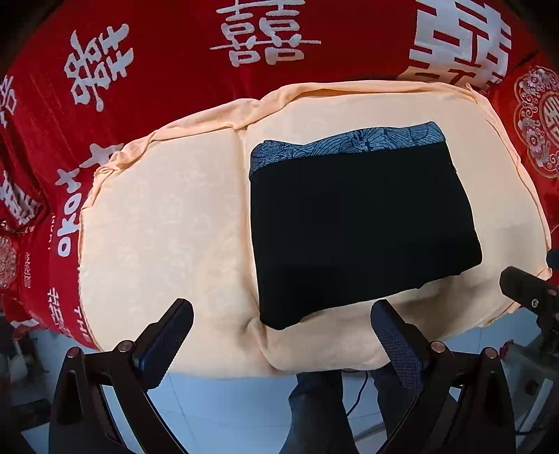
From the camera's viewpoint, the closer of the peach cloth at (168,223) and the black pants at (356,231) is the black pants.
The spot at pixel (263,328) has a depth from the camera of 12in.
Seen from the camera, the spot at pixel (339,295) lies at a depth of 8in.
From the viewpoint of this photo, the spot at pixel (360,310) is 10in away.
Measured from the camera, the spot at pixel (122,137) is 14in away.
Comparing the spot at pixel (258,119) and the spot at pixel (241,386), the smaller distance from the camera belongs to the spot at pixel (258,119).
